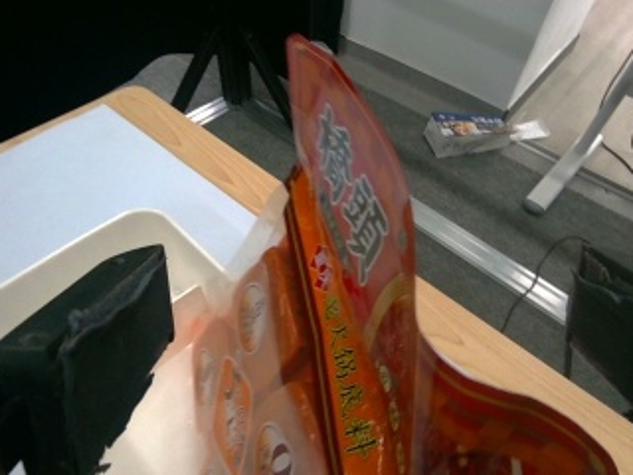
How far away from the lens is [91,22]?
115.2cm

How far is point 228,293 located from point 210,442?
3.29 inches

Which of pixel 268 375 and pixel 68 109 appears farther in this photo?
pixel 68 109

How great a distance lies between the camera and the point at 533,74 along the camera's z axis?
5.097 feet

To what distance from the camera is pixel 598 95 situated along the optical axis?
176.6 cm

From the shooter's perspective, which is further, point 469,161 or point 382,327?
point 469,161

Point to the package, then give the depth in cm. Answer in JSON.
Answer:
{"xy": [359, 246], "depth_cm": 15.3}

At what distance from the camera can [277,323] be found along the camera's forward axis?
19.5cm

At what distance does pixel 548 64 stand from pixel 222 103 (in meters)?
1.321

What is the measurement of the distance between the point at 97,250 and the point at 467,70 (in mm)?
1535

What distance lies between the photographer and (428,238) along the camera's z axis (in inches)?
49.96

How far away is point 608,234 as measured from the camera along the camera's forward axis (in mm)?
1300

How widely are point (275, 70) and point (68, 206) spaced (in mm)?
1190

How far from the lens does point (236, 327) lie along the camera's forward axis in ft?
0.756

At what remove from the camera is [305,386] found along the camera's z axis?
16.9cm

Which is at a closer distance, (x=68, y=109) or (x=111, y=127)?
(x=111, y=127)

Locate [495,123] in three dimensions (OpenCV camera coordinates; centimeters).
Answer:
(63.1, -40.1, 148.8)

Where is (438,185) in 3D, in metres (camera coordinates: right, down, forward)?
(0.401, -0.172, 1.400)
